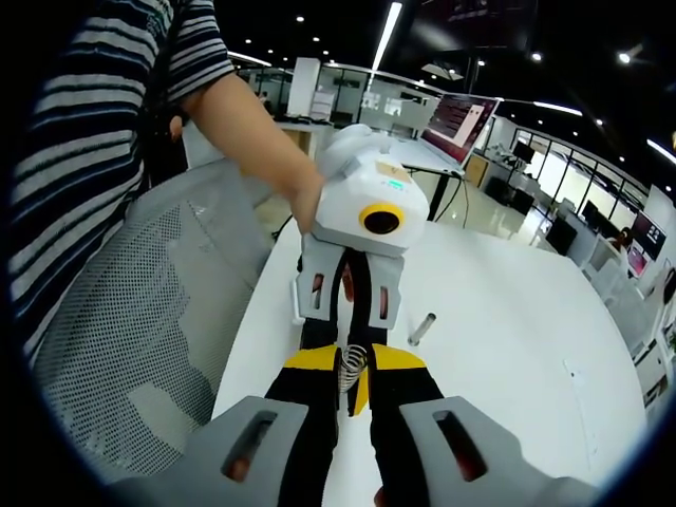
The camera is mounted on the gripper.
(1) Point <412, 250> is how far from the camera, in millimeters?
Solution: approx. 450 millimeters
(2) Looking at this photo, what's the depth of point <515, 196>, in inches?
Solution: approx. 150.1 inches
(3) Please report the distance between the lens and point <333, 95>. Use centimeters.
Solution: approx. 428.5 centimeters
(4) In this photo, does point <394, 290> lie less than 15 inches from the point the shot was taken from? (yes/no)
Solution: yes
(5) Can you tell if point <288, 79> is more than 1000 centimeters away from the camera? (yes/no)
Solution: no
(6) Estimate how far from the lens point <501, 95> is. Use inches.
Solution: approx. 134.6 inches
